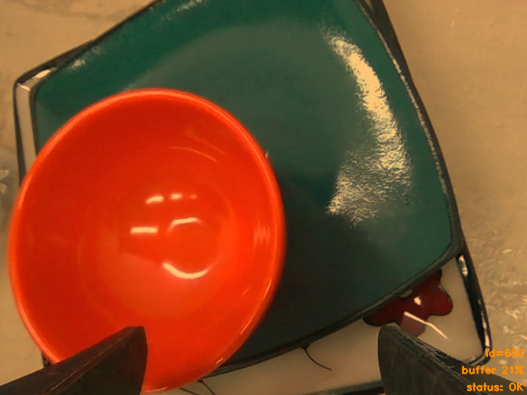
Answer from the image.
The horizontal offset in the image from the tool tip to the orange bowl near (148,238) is 5cm to the left.
